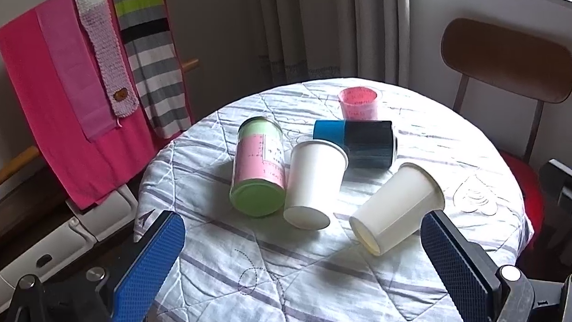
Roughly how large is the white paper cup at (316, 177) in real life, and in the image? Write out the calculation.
True span ≈ 10.3 cm
Opposite edges: (309, 229), (322, 140)
Apparent span = √((322 − 309)² + (229 − 140)²) = 90 px
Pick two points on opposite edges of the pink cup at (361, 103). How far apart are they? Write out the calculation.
True span ≈ 5.6 cm
Opposite edges: (340, 103), (378, 103)
Apparent span = 378 − 340 = 38 px
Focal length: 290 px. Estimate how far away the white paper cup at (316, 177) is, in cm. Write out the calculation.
Distance = focal length × true span / apparent span = 290 × 10.3 / 90 = 33.2 cm
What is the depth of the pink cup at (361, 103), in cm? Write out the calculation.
Distance = focal length × true span / apparent span = 290 × 5.6 / 38 = 42.7 cm
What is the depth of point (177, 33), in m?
1.250
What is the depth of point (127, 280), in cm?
6.4
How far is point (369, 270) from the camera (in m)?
0.257
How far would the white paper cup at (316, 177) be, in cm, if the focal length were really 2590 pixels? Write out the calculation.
Distance = focal length × true span / apparent span = 2590 × 10.3 / 90 = 296.4 cm
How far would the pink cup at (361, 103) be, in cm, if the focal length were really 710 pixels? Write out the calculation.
Distance = focal length × true span / apparent span = 710 × 5.6 / 38 = 104.6 cm
